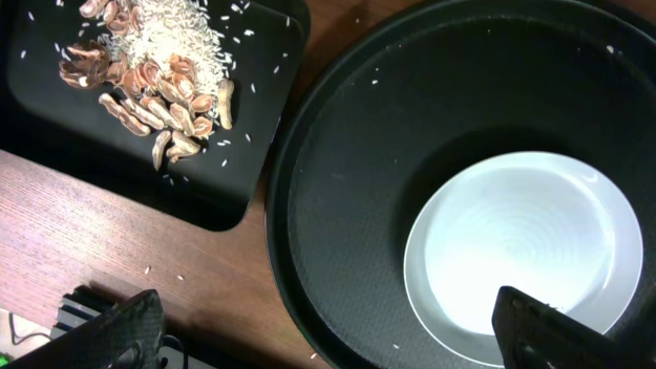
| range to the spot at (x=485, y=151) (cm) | 28.0 |
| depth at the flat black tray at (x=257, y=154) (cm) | 29.5 |
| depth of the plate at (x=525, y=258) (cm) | 29.2 |
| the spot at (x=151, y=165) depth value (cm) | 30.3 |
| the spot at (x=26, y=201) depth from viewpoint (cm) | 31.7 |
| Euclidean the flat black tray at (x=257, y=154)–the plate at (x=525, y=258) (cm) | 24.9 |
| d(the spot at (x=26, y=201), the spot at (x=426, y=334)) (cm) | 39.2 |
